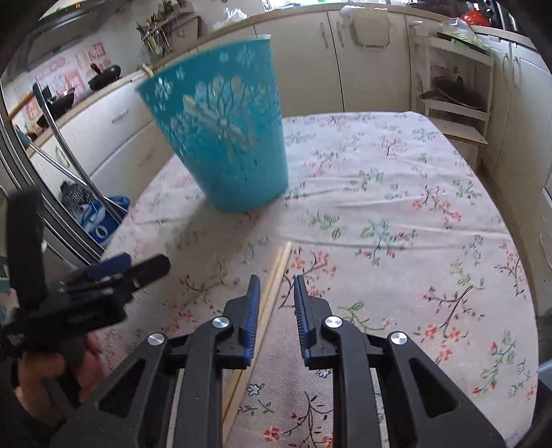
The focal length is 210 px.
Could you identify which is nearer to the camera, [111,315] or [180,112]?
[111,315]

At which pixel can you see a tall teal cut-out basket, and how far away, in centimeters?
[227, 138], 15.5 centimeters

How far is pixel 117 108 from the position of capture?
80.0 cm

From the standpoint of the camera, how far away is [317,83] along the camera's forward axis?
88.9cm

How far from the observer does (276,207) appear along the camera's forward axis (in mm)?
216

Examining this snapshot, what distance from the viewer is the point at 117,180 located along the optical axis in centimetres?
92.1

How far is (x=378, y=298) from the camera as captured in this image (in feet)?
0.428

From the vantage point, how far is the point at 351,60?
2.389 ft

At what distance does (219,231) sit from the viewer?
0.212m

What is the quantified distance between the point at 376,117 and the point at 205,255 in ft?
1.117

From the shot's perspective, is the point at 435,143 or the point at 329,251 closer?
the point at 329,251

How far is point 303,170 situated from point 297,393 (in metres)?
0.226

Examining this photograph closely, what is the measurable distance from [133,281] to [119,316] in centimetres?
3.3

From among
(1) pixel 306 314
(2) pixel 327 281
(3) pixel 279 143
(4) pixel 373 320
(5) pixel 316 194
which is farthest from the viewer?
(5) pixel 316 194

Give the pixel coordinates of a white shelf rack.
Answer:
(458, 108)

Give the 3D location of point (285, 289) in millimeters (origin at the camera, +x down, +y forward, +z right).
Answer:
(44, 155, 6)

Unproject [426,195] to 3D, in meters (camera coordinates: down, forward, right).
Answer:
(-0.036, 0.175, 0.152)

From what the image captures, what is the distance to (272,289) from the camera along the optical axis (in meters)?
0.157

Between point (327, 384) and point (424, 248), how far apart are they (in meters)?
0.126
